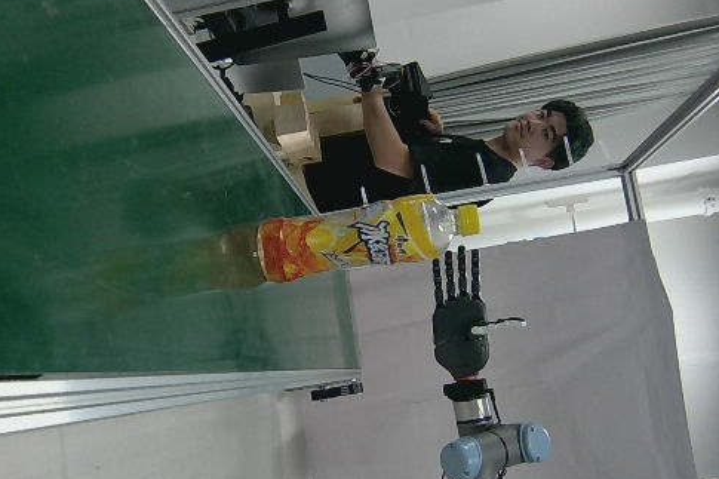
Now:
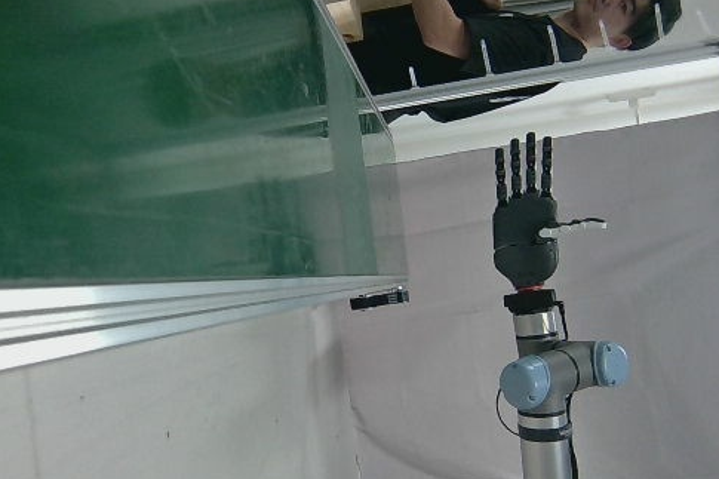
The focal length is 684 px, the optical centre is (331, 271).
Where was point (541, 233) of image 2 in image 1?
[473, 330]
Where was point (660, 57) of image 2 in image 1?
[573, 178]
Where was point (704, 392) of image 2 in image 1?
[628, 469]
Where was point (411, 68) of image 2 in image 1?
[362, 188]
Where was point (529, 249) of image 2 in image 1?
[464, 345]
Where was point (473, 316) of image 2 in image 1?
[423, 405]
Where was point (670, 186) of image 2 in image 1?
[587, 287]
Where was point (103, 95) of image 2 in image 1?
[162, 275]
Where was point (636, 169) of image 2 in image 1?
[557, 273]
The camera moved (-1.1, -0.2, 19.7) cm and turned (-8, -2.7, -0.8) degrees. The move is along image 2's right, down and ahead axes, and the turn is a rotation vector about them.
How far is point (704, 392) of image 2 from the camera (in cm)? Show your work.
Same point in image 1: (628, 469)
Lens distortion: small
With the camera's turn undone = (628, 469) rotated by (8, 2.7, 0.8) degrees = (655, 376)
Disparity in x = 655 − 704 = -49 px
Pixels from centre = 655 − 331 = 324 px
Depth = (focal length × move right − pixels from centre × move ahead) / disparity = (684 × (-1.1) − 324 × 19.7) / (-49) = (-752.4 − 6382.8) / (-49) = -7135.2 / (-49) = 145.6 cm
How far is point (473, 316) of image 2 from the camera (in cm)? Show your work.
Same point in image 1: (423, 405)
Lens distortion: small
With the camera's turn undone = (423, 405) rotated by (8, 2.7, 0.8) degrees = (453, 310)
Disparity in x = 453 − 473 = -20 px
Pixels from centre = 453 − 331 = 122 px
Depth = (focal length × move right − pixels from centre × move ahead) / disparity = (684 × (-1.1) − 122 × 19.7) / (-20) = (-752.4 − 2403.4) / (-20) = -3155.8 / (-20) = 157.8 cm
